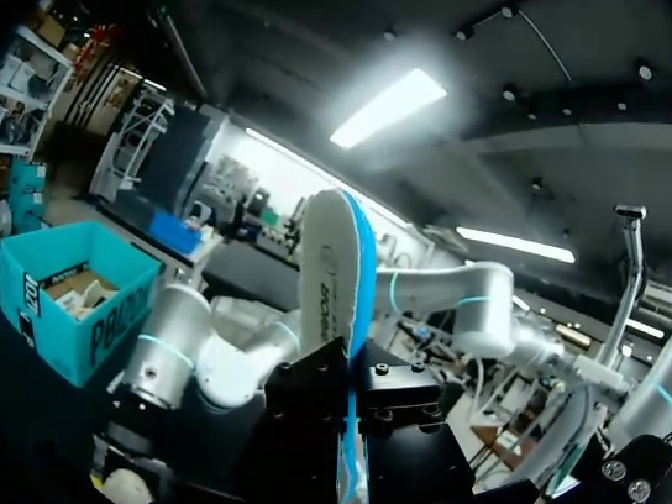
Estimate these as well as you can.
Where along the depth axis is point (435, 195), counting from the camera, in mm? 4054 millimeters or so.
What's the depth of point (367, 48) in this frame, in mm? 1980 millimeters or so.
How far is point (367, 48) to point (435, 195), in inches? Roughly 106.3 inches.
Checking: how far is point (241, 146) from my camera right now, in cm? The depth is 434.3 centimeters.
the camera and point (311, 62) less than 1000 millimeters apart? no
